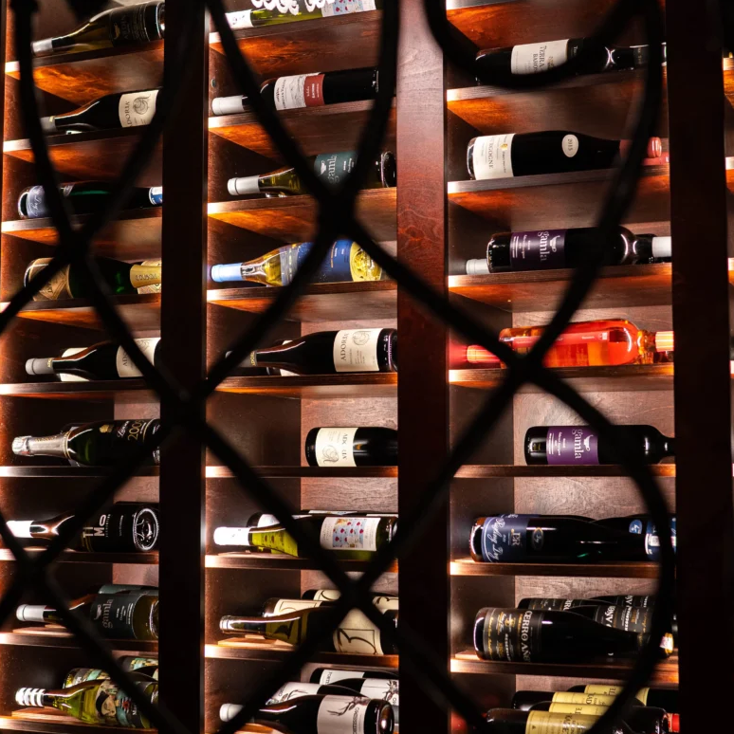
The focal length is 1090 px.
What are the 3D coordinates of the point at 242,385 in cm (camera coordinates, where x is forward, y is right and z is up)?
(244, -28, -4)

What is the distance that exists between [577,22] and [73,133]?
1.23 m

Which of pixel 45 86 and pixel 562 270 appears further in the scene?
pixel 45 86

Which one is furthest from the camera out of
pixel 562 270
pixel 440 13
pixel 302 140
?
pixel 302 140

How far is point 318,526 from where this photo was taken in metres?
2.40

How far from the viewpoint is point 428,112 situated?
2.26 metres

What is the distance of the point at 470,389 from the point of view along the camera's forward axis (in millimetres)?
2337

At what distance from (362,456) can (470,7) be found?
0.98 metres

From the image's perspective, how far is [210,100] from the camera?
8.28 ft

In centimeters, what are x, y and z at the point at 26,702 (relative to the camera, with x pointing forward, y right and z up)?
(262, -82, -81)

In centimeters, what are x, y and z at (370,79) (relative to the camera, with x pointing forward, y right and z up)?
(243, 1, 64)

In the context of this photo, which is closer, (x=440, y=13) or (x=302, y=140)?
(x=440, y=13)

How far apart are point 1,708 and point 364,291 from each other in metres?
1.35

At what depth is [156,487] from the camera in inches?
118

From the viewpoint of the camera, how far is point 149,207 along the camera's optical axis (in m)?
2.58

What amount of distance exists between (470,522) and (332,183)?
79 centimetres

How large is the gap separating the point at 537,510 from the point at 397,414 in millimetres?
478

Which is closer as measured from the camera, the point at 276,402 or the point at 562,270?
the point at 562,270

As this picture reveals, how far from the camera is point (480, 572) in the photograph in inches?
87.7

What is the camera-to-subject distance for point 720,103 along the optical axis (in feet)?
6.73

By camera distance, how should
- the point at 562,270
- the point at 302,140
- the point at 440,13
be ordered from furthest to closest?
the point at 302,140 → the point at 562,270 → the point at 440,13

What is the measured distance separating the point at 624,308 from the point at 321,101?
0.84 m

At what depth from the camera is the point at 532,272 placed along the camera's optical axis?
7.19 ft
